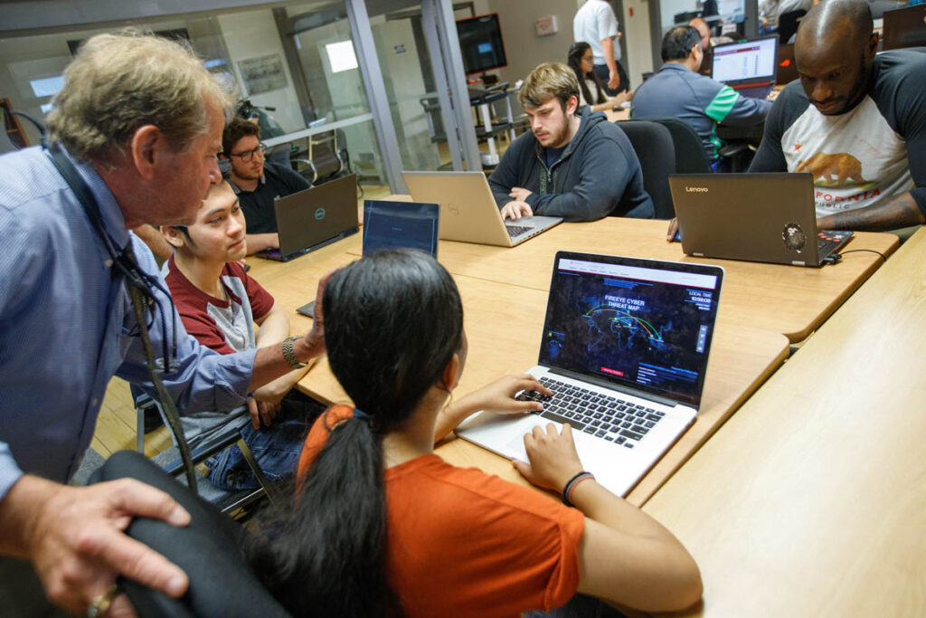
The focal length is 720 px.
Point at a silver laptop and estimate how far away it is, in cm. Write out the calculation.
Position in the image: (616, 362)
Endpoints: (525, 461), (685, 264)
Size in pixels = sqrt((685 - 525)^2 + (461 - 264)^2) = 254 px
Real size ≈ 42.0 cm
Distance = focal length * real size / size in pixels = 720 * 42.0 / 254 = 119.1 cm
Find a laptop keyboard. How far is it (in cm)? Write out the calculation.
Position in the image: (594, 413)
Endpoints: (518, 394), (652, 427)
Size in pixels = sqrt((652 - 518)^2 + (427 - 394)^2) = 138 px
Real size ≈ 22.6 cm
Distance = focal length * real size / size in pixels = 720 * 22.6 / 138 = 117.9 cm
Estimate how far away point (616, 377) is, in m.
1.231
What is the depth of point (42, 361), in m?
1.056
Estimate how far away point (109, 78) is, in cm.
106.1
